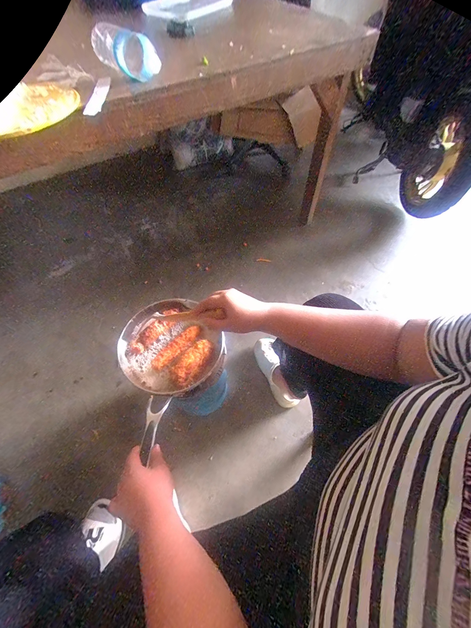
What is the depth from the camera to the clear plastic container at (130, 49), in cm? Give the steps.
Edges: (91, 30), (160, 70)
Real span across the view ≈ 19.2 cm
Span in the image = √((160 - 91)² + (70 - 30)²) = 80 px
Focal length ≈ 250 px
Depth = focal length · real span / span in the image = 250 · 19.2 / 80 = 60.0 cm
